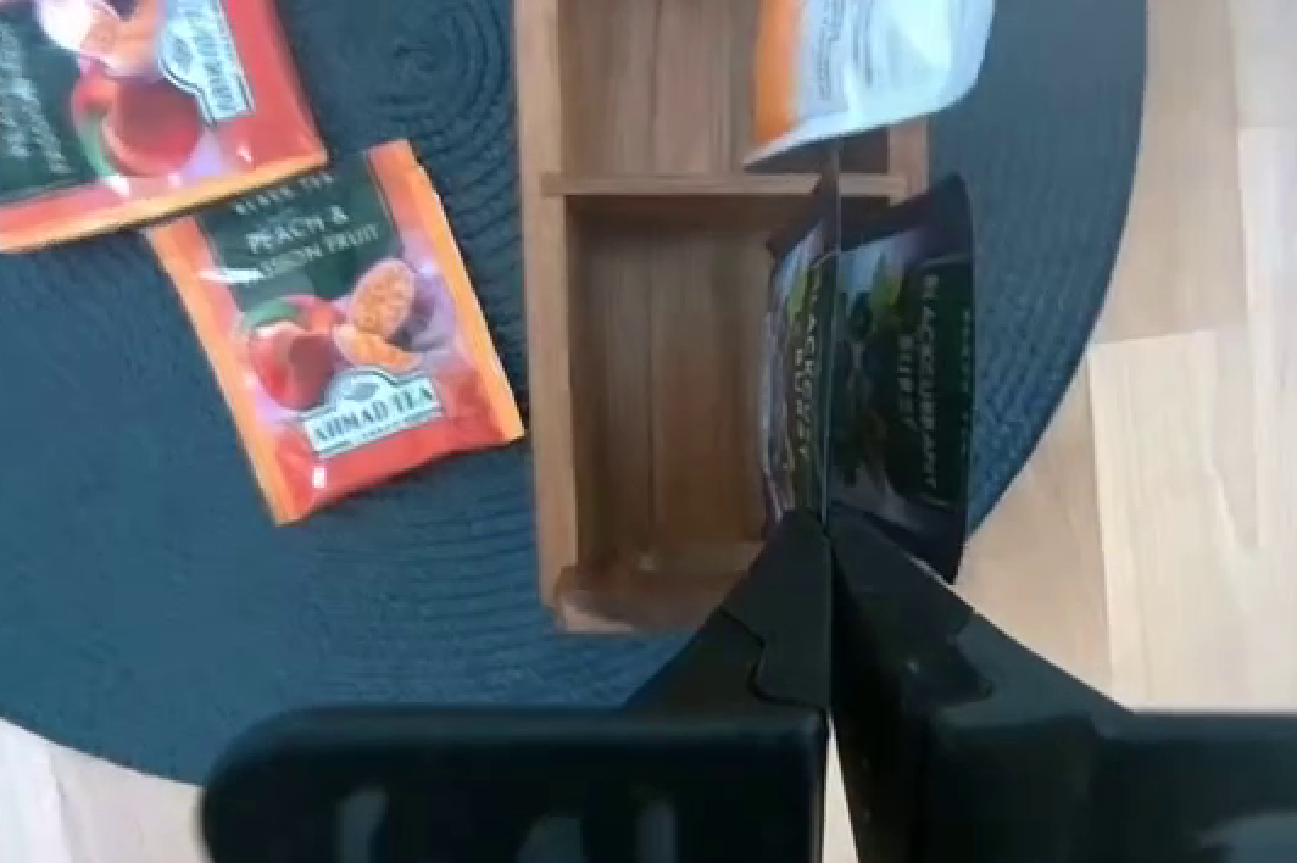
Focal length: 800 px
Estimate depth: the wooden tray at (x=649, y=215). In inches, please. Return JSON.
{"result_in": 6.8}
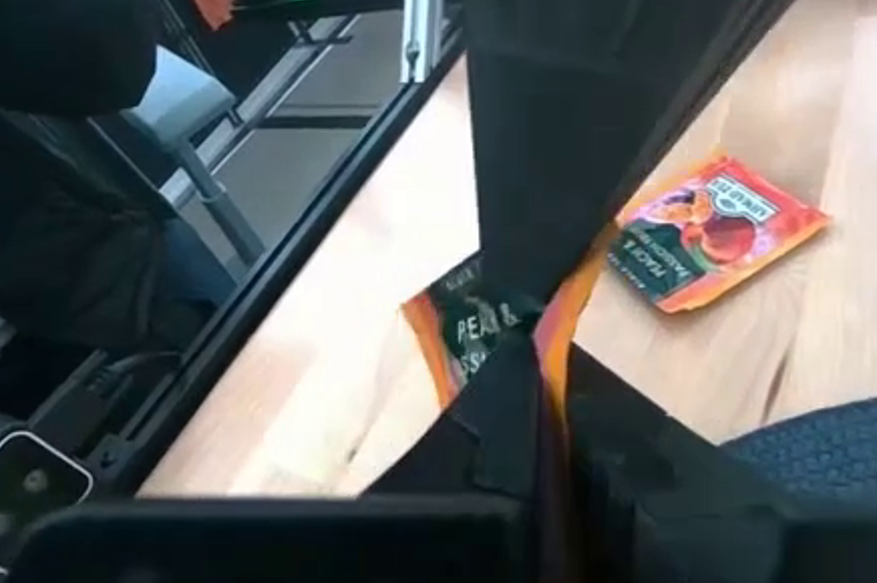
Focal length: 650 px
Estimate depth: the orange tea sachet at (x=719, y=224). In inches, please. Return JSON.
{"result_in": 10.3}
